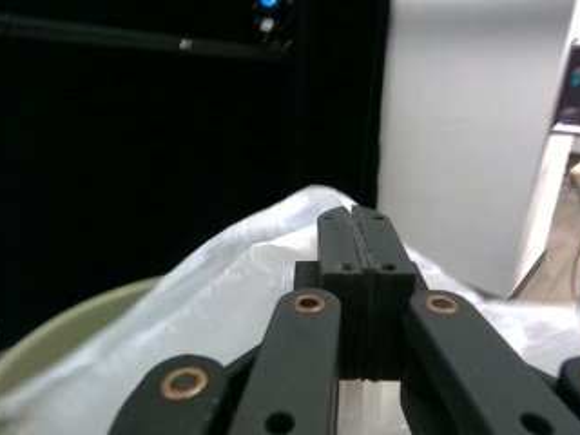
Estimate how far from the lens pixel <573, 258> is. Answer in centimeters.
Depth: 223.8cm.
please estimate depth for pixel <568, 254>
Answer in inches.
I'd estimate 90.2in.
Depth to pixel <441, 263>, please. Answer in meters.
Depth: 1.887m.
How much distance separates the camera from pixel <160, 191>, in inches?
53.5in.
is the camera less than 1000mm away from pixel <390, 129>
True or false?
false
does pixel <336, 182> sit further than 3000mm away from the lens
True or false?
false
